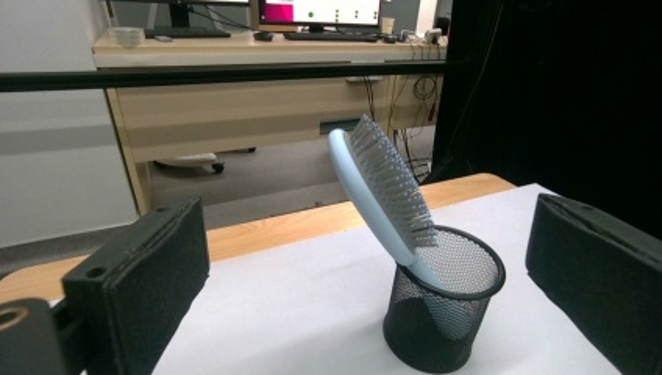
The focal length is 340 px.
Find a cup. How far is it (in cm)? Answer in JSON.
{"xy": [433, 319], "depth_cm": 26.6}
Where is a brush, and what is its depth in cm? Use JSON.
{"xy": [380, 185], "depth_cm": 22.1}
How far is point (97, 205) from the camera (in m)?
1.278
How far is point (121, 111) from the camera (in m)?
1.202
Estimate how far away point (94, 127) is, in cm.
115.5
